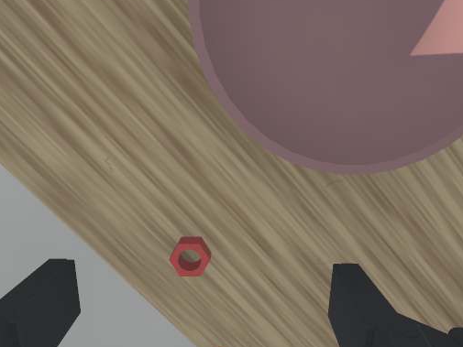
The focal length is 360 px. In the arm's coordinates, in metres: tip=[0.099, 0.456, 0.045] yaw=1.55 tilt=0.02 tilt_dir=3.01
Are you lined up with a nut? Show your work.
Nut: at (185, 265)
Going straight down, the gripper lands at: (209, 260)
Error right in the image ≈ -0.009 m
Error up in the image ≈ 0.000 m
Image right, in the arm's axes = (cos(yaw), sin(yaw)) = (cos(1.55), sin(1.55)) = (0.021, 1.000)
Image up, in the arm's axes = (-sin(yaw), cos(yaw)) = (-1.000, 0.021)
Move = error right × image right + error up × image up = -0.009 × (0.021, 1.000) + 0.000 × (-1.000, 0.021) = (0.000, -0.009) m
Target = tip + move = (0.099, 0.456) + (0.000, -0.009) = (0.099, 0.447) m
Length of the move = √(0.000² + (-0.009)²) = 0.009 m
Lined up (within 0.02 m)? 0.009 < 0.02, so yes
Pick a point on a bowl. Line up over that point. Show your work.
Bowl: at (347, 38)
Going straight down, the gripper lands at: (209, 260)
Error right in the image ≈ 0.044 m
Error up in the image ≈ 0.079 m
Image right, in the arm's axes = (cos(yaw), sin(yaw)) = (cos(1.55), sin(1.55)) = (0.021, 1.000)
Image up, in the arm's axes = (-sin(yaw), cos(yaw)) = (-1.000, 0.021)
Move = error right × image right + error up × image up = 0.044 × (0.021, 1.000) + 0.079 × (-1.000, 0.021) = (-0.078, 0.046) m
Target = tip + move = (0.099, 0.456) + (-0.078, 0.046) = (0.021, 0.502) m
Length of the move = √((-0.078)² + 0.046²) = 0.091 m
Already lined up (within 0.02 m)? 0.091 ≥ 0.02, so no
